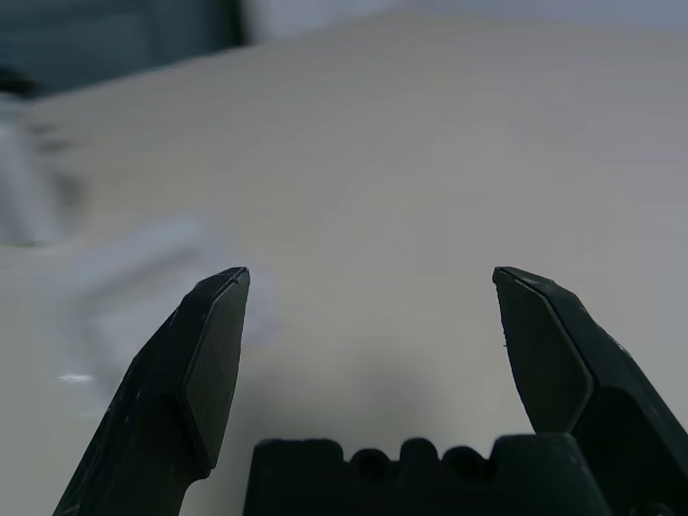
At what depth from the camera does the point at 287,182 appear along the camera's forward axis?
15.65 inches

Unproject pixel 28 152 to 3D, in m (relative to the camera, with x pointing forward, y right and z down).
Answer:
(0.325, -0.239, -0.081)

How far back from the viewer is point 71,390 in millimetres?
219

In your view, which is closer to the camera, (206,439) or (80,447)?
(206,439)

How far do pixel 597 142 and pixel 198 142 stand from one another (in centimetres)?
42.9

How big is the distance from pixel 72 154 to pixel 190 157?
0.150 metres

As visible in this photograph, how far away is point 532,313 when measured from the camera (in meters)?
0.102

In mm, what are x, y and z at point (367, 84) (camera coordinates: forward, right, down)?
(633, 43, -258)

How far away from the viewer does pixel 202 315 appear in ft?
0.309

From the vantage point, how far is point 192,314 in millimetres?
95

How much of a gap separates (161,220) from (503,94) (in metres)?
0.458

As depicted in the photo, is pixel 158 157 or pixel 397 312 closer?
pixel 397 312

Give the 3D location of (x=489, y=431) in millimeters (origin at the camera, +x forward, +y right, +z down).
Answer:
(190, 68, 79)

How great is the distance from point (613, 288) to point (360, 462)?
257 millimetres

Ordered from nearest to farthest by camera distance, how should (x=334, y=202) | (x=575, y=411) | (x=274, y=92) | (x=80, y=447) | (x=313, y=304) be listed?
(x=575, y=411) < (x=80, y=447) < (x=313, y=304) < (x=334, y=202) < (x=274, y=92)

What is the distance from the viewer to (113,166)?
1.488 ft

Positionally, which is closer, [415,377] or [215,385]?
[215,385]

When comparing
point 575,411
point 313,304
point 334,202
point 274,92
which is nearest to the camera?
point 575,411

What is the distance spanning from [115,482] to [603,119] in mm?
555

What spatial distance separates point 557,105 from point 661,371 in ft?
1.311

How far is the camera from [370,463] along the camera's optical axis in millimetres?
62

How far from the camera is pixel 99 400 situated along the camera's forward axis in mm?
213

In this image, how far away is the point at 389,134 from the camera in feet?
1.548
